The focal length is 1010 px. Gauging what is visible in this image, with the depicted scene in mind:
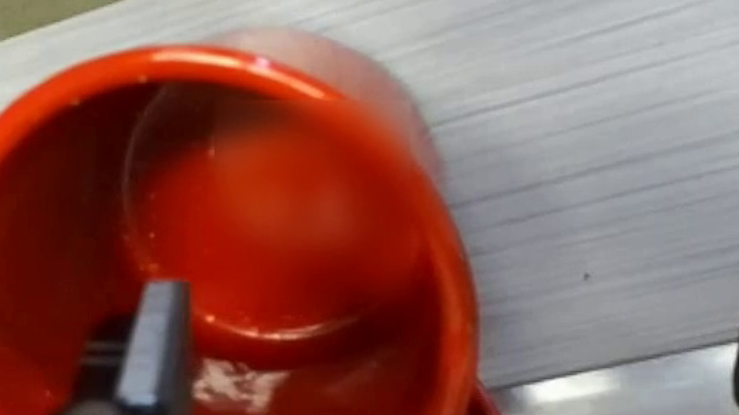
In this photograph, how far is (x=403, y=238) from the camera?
0.754 feet

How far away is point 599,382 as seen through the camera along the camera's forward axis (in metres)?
0.25

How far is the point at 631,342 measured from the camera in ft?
0.80

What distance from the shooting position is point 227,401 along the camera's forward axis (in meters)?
0.22

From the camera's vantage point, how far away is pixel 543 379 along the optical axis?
24.8 cm

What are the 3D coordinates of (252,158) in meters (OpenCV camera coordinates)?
(-0.027, -0.011, 0.229)

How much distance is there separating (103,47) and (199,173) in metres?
0.04

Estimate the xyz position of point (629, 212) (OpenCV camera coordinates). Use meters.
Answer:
(0.058, 0.001, 0.233)

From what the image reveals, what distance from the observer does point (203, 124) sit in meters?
0.23

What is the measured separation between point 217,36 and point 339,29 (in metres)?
0.03

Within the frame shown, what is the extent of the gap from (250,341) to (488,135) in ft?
0.24

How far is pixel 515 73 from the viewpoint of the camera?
22.7 centimetres

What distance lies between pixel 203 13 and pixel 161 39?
0.040ft

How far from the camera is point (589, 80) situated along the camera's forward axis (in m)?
0.23

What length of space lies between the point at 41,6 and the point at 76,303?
105.9 centimetres

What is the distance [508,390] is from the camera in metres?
0.25

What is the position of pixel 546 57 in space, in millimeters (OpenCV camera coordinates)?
(38, -33, 225)
